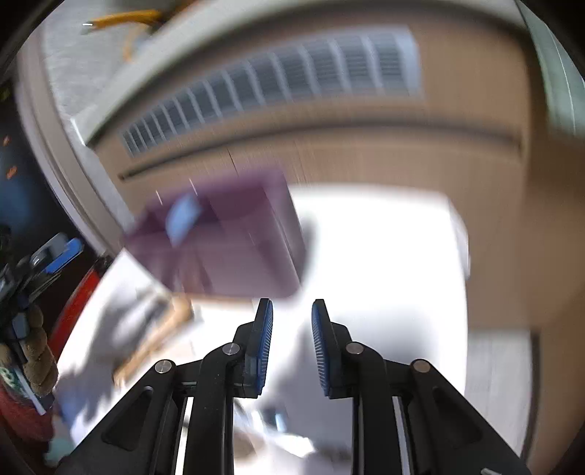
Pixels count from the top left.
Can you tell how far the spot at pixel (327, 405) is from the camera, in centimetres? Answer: Approximately 14.2 centimetres.
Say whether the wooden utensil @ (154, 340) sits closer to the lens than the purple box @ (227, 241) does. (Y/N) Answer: N.
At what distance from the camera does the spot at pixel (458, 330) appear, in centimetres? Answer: Approximately 14.7 centimetres.
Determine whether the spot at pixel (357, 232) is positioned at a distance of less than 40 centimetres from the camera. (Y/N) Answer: Y.
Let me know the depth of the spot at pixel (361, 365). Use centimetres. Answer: Approximately 6.9 centimetres.
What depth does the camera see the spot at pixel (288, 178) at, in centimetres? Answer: Approximately 33.8 centimetres.
